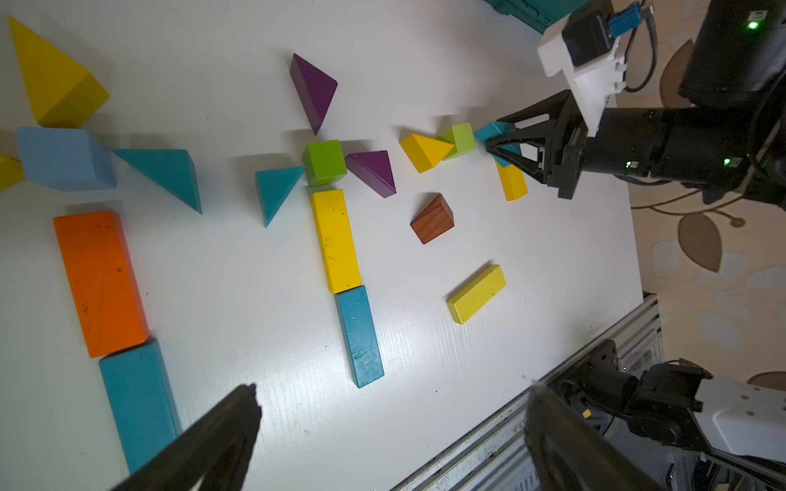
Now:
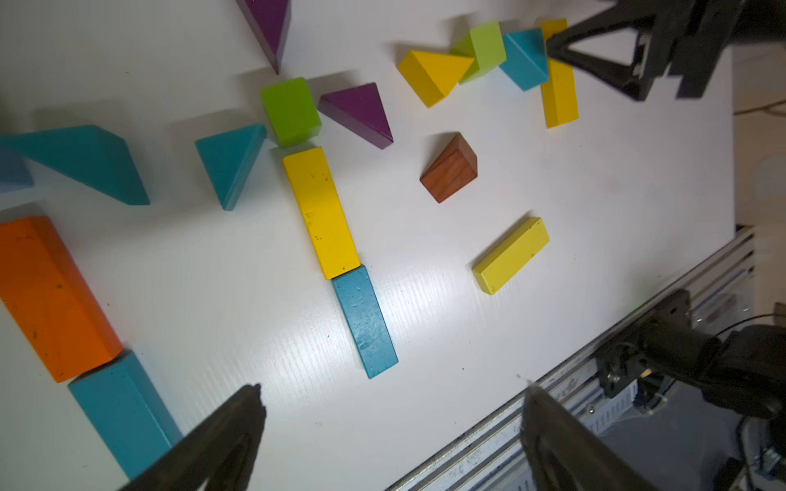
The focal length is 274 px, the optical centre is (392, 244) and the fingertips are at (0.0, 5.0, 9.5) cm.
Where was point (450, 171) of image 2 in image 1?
[434, 220]
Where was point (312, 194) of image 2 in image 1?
[331, 223]
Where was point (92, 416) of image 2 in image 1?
[112, 395]
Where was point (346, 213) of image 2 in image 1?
[354, 241]
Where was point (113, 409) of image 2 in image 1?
[132, 390]
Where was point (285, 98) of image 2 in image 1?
[325, 151]
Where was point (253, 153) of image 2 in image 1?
[294, 186]
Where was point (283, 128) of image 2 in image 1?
[321, 171]
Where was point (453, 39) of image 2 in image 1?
[439, 130]
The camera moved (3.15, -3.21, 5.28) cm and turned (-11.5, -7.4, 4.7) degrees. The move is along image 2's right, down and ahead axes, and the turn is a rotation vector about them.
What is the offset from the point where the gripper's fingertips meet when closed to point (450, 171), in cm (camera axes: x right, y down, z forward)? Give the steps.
Same point in image 1: (434, 220)
Lens distortion: small
Corrected for the turn = (434, 220) rotated by (11.5, 7.4, -4.7) degrees = (469, 156)
Disparity in x = 469 - 450 = 19 px
Pixels from centre = 469 - 392 = 77 px
Depth = (focal length * move right - pixels from centre * move ahead) / disparity = (274 * 3.15 - 77 * 5.28) / 19 = (863.1 - 406.56) / 19 = 456.54 / 19 = 24.0 cm
Right of the camera ≈ 5.1 cm
Down from the camera ≈ -6.0 cm
From the fingertips = (right, down, depth) - fingertips = (5.1, -6.0, 24.0) - (0.0, 5.0, 9.5) = (5.1, -11.0, 14.5) cm
Between the fingers? no
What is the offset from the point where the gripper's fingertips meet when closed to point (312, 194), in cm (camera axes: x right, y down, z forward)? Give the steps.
Same point in image 1: (331, 223)
Lens distortion: small
Corrected for the turn = (331, 223) rotated by (11.5, 7.4, -4.7) degrees = (362, 171)
Disparity in x = 362 - 312 = 50 px
Pixels from centre = 362 - 392 = -30 px
Depth = (focal length * move right - pixels from centre * move ahead) / disparity = (274 * 3.15 - (-30) * 5.28) / 50 = (863.1 - (-158.4)) / 50 = 1021.5 / 50 = 20.4 cm
Right of the camera ≈ -5.9 cm
Down from the camera ≈ -3.5 cm
From the fingertips = (right, down, depth) - fingertips = (-5.9, -3.5, 20.4) - (0.0, 5.0, 9.5) = (-5.9, -8.5, 10.9) cm
Between the fingers? no
